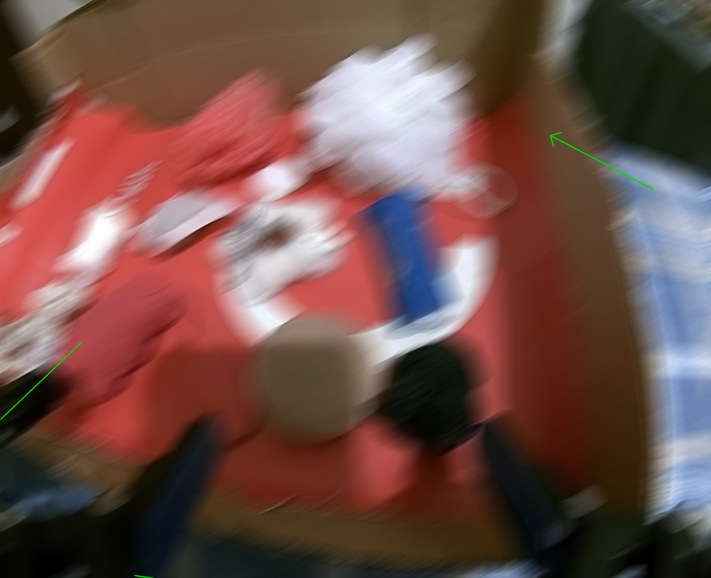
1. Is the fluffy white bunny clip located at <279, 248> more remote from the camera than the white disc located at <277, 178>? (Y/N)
N
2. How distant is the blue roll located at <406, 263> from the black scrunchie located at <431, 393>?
Estimated: 6.6 centimetres.
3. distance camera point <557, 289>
Roughly 14.9 centimetres from the viewpoint.
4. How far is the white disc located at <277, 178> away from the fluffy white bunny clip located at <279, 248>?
Roughly 7.0 centimetres.
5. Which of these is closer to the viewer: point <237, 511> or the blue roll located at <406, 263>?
That would be point <237, 511>.
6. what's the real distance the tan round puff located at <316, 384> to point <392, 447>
approx 4.0 centimetres
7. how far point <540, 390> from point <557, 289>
About 4.4 centimetres, straight-line.
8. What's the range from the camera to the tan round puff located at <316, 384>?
I'd estimate 14.9 centimetres.
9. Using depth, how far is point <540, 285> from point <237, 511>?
Around 15.5 centimetres.
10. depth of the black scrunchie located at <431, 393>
It's about 12.5 centimetres away.
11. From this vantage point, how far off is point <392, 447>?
It's roughly 14.2 centimetres from the lens.
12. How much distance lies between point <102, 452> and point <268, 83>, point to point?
About 23.2 centimetres apart.
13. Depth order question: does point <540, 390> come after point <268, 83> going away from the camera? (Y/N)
N
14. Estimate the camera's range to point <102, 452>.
I'd say 13.3 centimetres.
